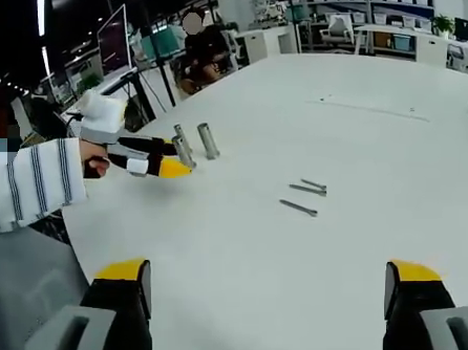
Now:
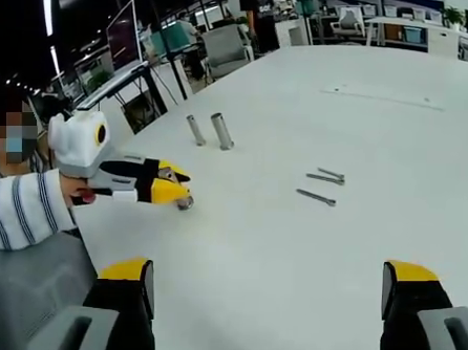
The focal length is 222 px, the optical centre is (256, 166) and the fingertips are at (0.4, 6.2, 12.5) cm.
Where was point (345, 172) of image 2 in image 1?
[327, 183]
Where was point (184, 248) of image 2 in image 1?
[173, 254]
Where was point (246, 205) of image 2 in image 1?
[231, 215]
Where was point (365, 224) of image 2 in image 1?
[347, 234]
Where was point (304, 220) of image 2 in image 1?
[287, 230]
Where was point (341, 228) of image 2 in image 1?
[324, 239]
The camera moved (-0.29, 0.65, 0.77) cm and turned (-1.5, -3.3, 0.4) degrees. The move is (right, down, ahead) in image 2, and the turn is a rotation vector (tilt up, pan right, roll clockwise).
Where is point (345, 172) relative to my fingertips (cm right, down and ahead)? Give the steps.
Match in image 1: (327, 183)
Lens distortion: small
Corrected for the turn = (327, 183) rotated by (1.5, 3.3, -0.4) degrees = (341, 177)
Parallax in y = 177 − 172 = 5 px, too small to triangulate
Depth by eye ≈ 28.0 cm
Right of the camera ≈ 11.9 cm
Down from the camera ≈ 0.8 cm
From the fingertips = (right, down, depth) − fingertips = (11.9, 0.8, 28.0) − (0.4, 6.2, 12.5) = (11.5, -5.4, 15.5) cm
Between the fingers? no
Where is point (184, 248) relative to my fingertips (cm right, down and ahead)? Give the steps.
Match in image 1: (173, 254)
Lens distortion: too large to triangulate
Depth by eye ≈ 24.6 cm
Right of the camera ≈ -8.8 cm
Down from the camera ≈ 10.0 cm
From the fingertips = (right, down, depth) − fingertips = (-8.8, 10.0, 24.6) − (0.4, 6.2, 12.5) = (-9.2, 3.8, 12.1) cm
Between the fingers? no
